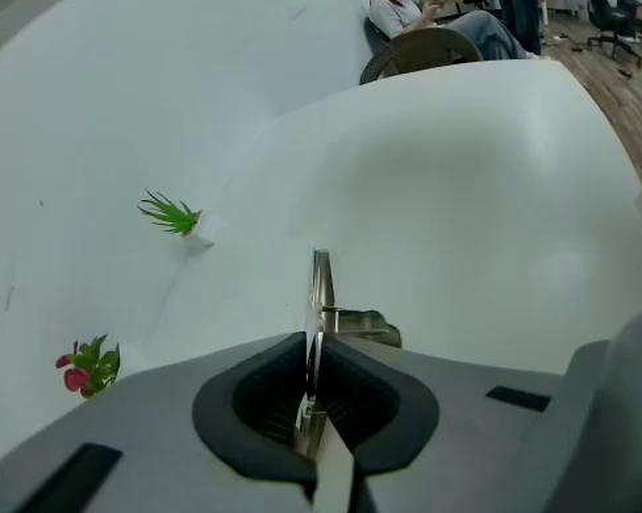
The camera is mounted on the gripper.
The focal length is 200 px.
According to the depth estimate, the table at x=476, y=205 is 0.145m from the camera.
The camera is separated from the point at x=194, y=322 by 0.265m.
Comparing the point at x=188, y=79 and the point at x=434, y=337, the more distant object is the point at x=188, y=79.
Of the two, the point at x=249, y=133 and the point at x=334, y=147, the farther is the point at x=249, y=133.
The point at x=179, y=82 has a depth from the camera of 0.262m.
